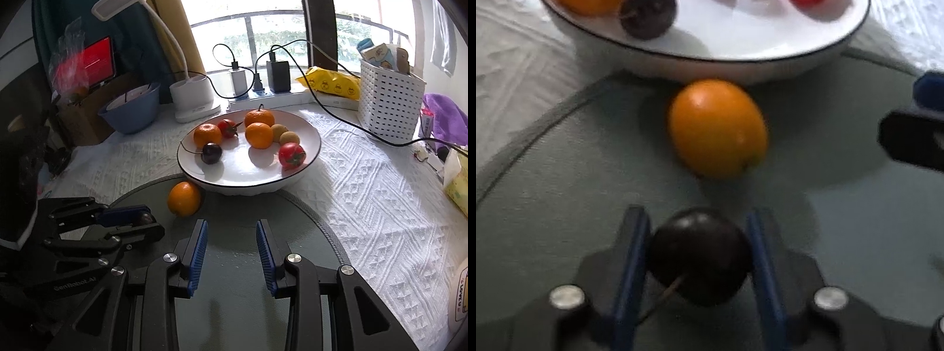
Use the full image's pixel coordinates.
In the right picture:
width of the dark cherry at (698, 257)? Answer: That'd be about 2.8 centimetres.
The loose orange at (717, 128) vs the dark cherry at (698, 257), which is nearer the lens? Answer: The dark cherry is the nearer one.
